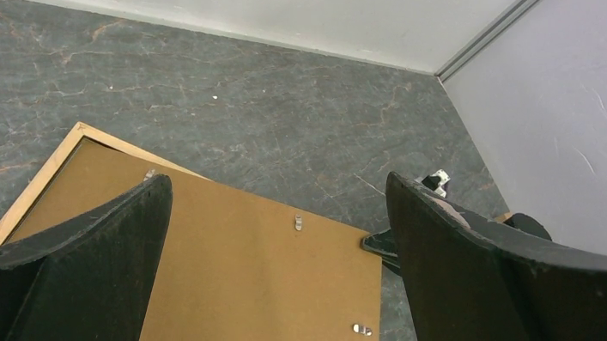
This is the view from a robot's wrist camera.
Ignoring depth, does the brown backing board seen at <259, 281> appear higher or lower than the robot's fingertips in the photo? lower
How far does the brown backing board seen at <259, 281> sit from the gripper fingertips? 13.6 inches
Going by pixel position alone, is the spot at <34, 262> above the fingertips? no
